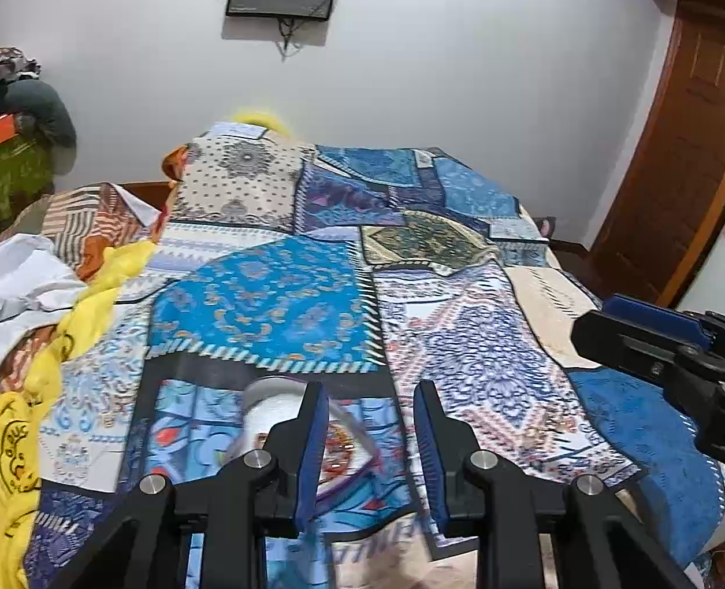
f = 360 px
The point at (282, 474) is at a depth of 75 millimeters.
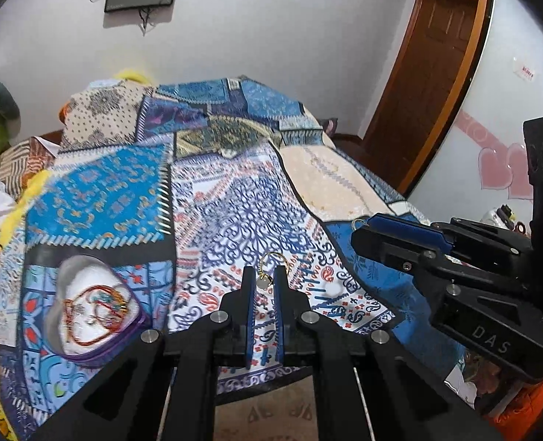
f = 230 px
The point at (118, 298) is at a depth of 148 millimeters.
